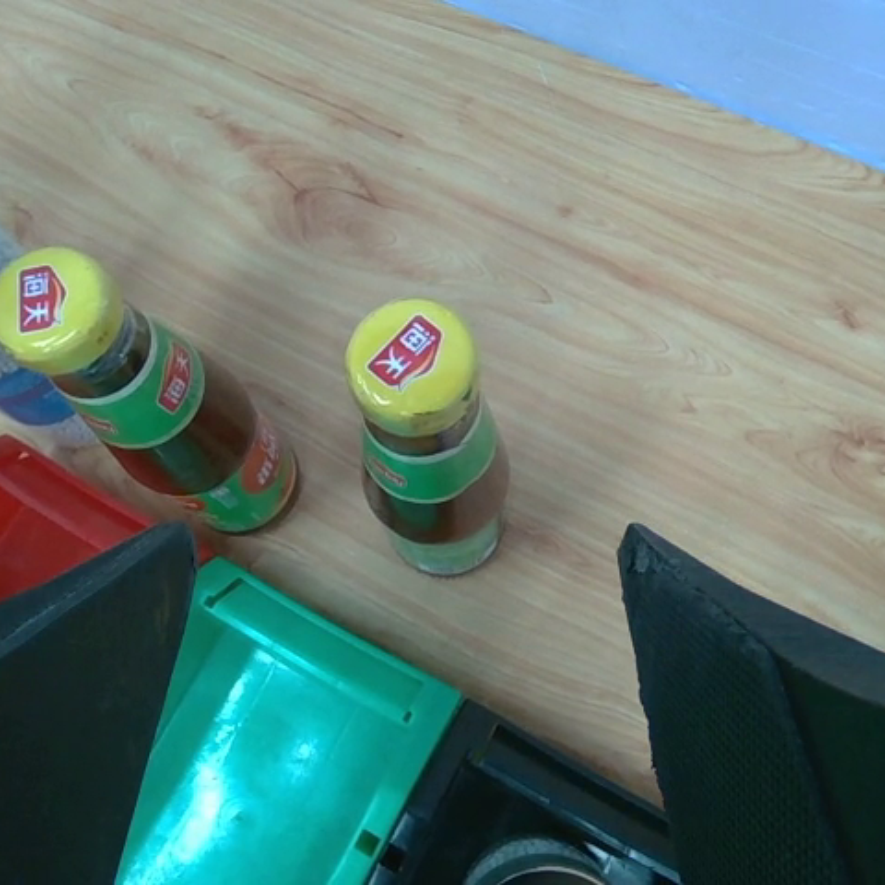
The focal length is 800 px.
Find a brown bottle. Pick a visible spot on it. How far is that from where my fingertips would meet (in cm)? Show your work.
Where the fingertips would meet: at (398, 542), depth ≈ 14.9 cm
Brown bottle: at (434, 456), depth ≈ 21.6 cm
Forward = object depth − fingertip depth = 21.6 − 14.9 = 6.7 cm
Right of the fingertips ≈ 0.7 cm
Down from the fingertips ≈ -1.4 cm
Distance = √(forward² + right² + down²) = √(6.7² + 0.7² + (-1.4)²) = 6.9 cm
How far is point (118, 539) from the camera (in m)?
0.335
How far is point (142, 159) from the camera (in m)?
0.448
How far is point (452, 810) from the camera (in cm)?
30.2
